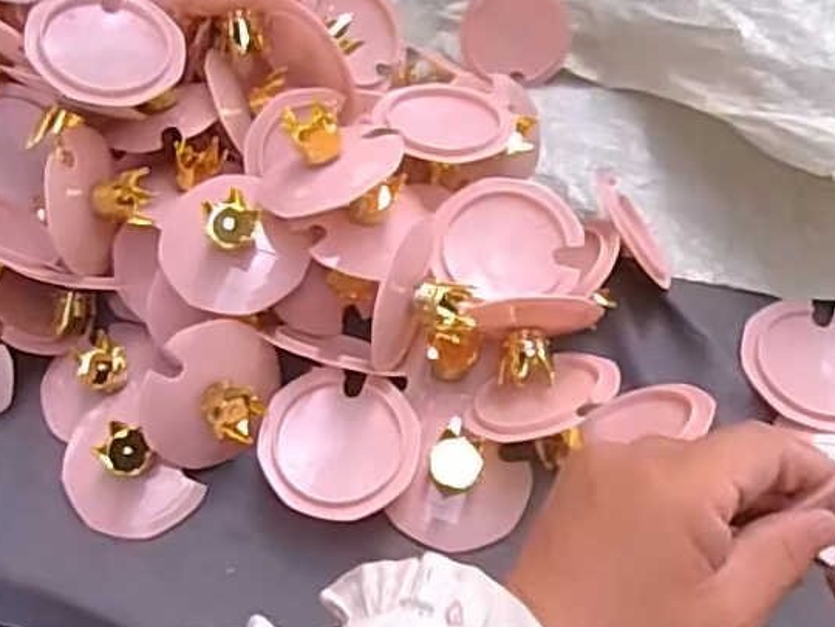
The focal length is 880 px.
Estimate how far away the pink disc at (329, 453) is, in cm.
42.7
